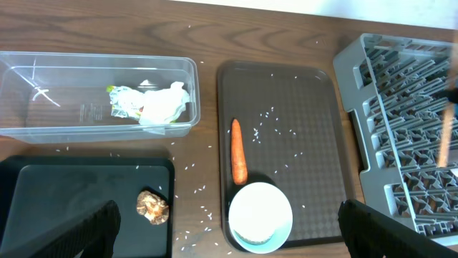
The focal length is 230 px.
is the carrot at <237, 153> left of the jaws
no
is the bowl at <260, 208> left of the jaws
no
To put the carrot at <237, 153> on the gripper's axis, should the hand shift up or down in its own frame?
You'd move down.
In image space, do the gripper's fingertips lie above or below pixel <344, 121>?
In the picture, the gripper's fingertips are below pixel <344, 121>.
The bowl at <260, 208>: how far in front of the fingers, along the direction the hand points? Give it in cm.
26.3 centimetres ahead.
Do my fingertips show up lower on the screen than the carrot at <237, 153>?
Yes.
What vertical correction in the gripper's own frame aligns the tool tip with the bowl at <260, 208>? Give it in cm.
It's 26.1 centimetres down.
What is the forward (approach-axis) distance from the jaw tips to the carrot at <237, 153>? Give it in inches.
That'd be 12.9 inches.
